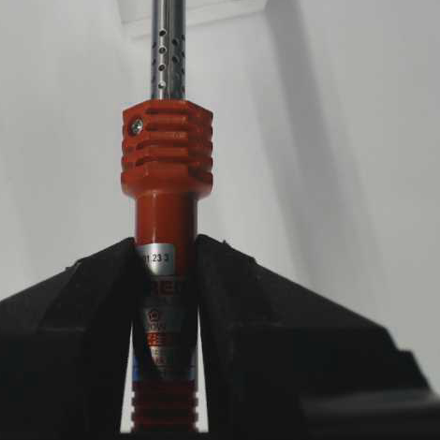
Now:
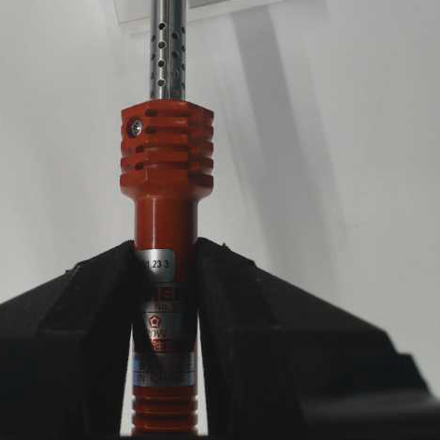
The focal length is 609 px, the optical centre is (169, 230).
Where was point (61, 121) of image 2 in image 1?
[72, 118]
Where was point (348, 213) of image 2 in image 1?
[333, 200]
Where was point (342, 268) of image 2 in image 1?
[329, 250]
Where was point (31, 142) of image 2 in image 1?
[45, 138]
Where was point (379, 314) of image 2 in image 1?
[365, 293]
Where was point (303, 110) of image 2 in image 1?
[290, 107]
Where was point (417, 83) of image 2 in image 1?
[390, 84]
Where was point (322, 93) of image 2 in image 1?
[306, 93]
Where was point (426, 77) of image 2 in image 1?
[398, 79]
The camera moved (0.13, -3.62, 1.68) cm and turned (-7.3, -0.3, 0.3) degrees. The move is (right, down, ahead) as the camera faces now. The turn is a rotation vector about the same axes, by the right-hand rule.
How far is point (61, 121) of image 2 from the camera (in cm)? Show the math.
Same point in image 1: (72, 118)
Lens distortion: small
With the camera's turn undone = (72, 118) rotated by (7.3, 0.3, -0.3) degrees = (71, 36)
Parallax in y = 36 - 121 = -85 px
Pixels from centre = 36 - 230 = -194 px
Depth = (focal length * move down - pixels from centre * move ahead) / parallax = (609 * (-3.62) - (-194) * 1.68) / (-85) = (-2204.58 - (-325.92)) / (-85) = -1878.66 / (-85) = 22.1 cm
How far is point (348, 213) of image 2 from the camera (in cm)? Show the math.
Same point in image 1: (333, 200)
Lens distortion: small
With the camera's turn undone = (333, 200) rotated by (7.3, 0.3, -0.3) degrees = (338, 120)
Parallax in y = 120 - 213 = -93 px
Pixels from centre = 120 - 230 = -110 px
Depth = (focal length * move down - pixels from centre * move ahead) / parallax = (609 * (-3.62) - (-110) * 1.68) / (-93) = (-2204.58 - (-184.8)) / (-93) = -2019.78 / (-93) = 21.7 cm
